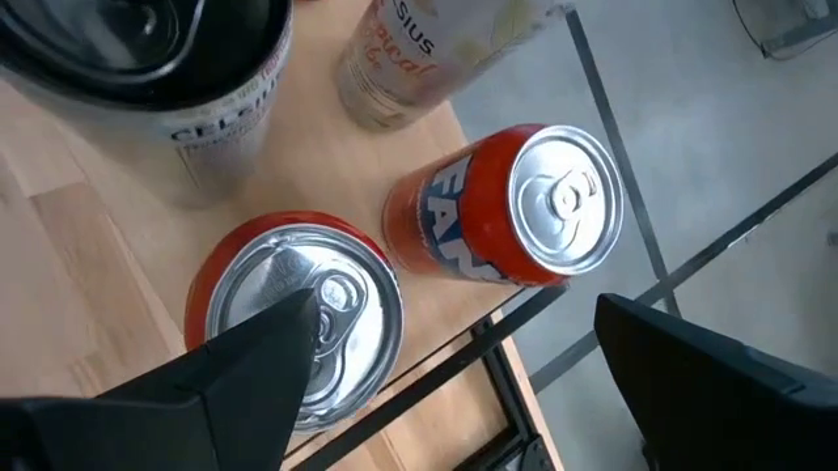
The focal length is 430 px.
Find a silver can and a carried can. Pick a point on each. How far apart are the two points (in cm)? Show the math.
Silver can: at (426, 43), depth ~ 15.7 cm
Carried can: at (504, 215), depth ~ 14.7 cm
Difference across the image ~ 6.9 cm
Depth difference = 15.7 - 14.7 = 1.0 cm
Straight-line distance = sqrt(difference across the image**2 + depth difference**2) = sqrt(6.9**2 + 1.0**2) = 7.0 cm
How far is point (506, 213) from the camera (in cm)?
14.7
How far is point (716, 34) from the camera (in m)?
2.088
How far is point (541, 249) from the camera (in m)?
0.150
